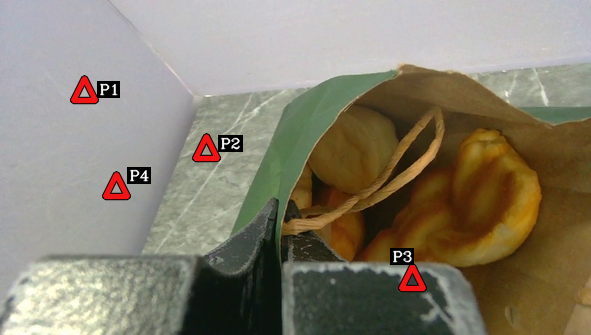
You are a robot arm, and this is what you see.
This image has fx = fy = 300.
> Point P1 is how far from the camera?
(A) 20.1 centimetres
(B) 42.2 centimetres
B
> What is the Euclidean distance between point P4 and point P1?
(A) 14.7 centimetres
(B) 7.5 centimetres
A
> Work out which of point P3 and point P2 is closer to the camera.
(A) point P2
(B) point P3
B
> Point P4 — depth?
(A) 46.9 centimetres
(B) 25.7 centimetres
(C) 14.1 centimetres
A
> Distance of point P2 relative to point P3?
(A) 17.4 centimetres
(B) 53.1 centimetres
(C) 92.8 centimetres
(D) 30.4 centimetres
B
